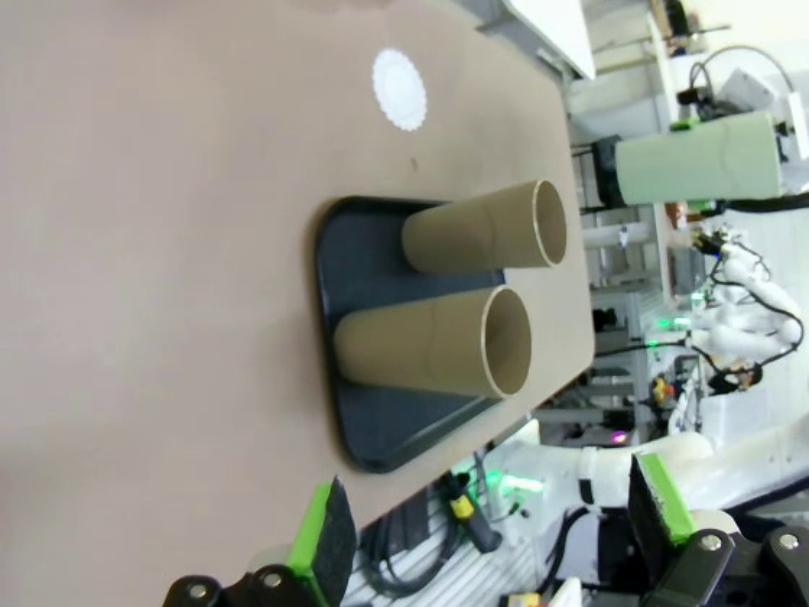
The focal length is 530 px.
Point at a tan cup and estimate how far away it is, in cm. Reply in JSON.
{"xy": [464, 344], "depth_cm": 36.4}
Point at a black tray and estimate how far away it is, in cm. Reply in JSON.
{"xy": [390, 424], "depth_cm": 50.6}
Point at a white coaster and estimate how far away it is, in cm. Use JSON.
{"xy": [399, 88], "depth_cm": 57.0}
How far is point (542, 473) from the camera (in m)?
0.92
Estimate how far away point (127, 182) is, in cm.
29.7
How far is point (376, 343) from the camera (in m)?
0.42
